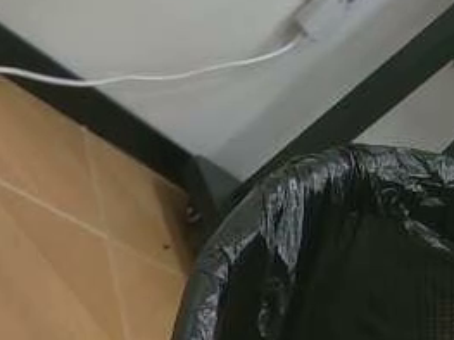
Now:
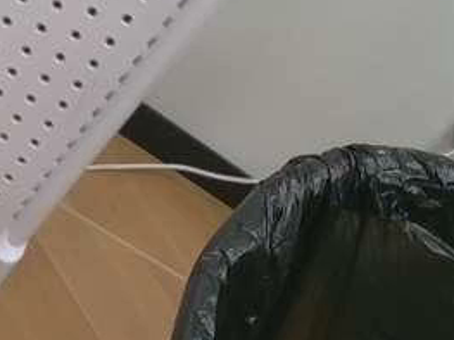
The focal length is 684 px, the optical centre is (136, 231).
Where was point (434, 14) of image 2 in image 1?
out of view
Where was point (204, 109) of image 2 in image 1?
[31, 3]
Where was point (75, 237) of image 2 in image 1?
out of view
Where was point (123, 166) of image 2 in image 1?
out of view
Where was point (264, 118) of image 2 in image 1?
[97, 13]
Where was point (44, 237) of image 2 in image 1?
out of view
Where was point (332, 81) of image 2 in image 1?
out of view
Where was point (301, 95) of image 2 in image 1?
out of view
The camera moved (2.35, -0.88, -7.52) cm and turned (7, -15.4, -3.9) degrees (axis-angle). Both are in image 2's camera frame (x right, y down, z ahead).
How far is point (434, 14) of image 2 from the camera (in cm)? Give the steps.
Match in image 1: out of view, so can't triangulate
Depth: about 86.8 cm
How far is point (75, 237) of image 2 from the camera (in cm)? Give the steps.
Match in image 1: out of view, so can't triangulate
Depth: about 78.2 cm
